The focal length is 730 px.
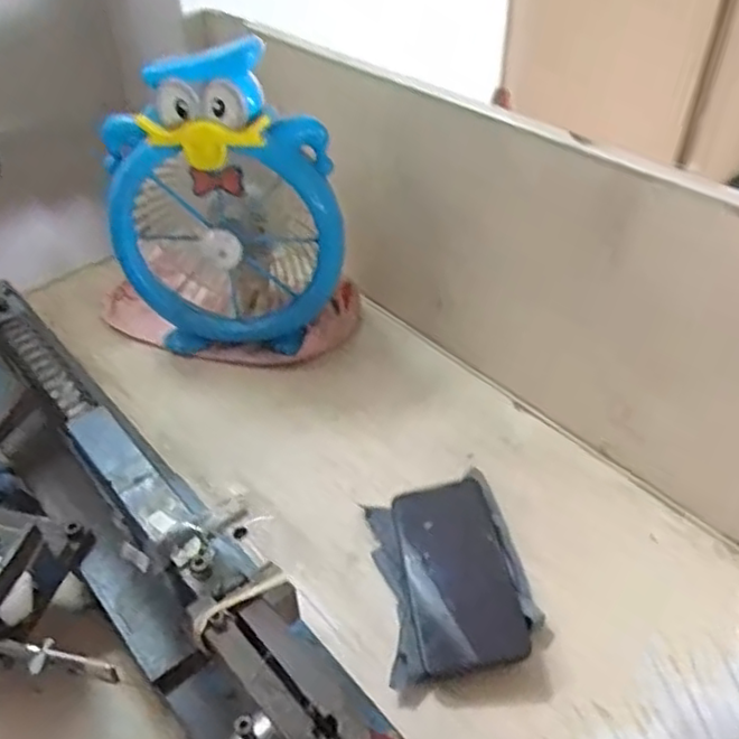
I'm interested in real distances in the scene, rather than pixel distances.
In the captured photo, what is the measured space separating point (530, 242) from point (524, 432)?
0.589 feet

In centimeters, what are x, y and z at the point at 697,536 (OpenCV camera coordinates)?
(26.8, 13.7, 59.4)

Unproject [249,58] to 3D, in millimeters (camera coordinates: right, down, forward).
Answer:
(-99, -256, 599)

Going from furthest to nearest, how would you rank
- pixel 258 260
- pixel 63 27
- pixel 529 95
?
pixel 529 95 > pixel 63 27 > pixel 258 260

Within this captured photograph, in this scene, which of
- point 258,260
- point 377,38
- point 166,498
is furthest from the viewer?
point 377,38

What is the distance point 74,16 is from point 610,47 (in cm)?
139.0

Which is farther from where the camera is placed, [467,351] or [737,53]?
[737,53]

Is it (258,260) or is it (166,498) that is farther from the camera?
(258,260)

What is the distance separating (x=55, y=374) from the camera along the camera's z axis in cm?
53.9

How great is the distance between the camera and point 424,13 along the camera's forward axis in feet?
4.674

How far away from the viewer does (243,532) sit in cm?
62.3

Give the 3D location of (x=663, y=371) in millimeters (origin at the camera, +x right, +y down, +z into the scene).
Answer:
(231, 1, 572)

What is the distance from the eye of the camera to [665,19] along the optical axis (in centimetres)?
188.3

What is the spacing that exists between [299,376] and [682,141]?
1.903 m

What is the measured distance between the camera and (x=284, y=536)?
60.1 centimetres

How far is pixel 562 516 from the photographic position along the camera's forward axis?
0.660m

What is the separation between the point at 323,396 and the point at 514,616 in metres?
0.291

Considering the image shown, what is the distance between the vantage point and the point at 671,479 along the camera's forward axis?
0.606m

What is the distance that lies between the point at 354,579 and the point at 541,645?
0.490 ft

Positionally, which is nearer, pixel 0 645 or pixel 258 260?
pixel 0 645

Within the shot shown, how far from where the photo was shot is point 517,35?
5.345 ft

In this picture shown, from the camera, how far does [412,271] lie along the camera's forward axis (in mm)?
765

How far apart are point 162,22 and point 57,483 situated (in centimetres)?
78.5
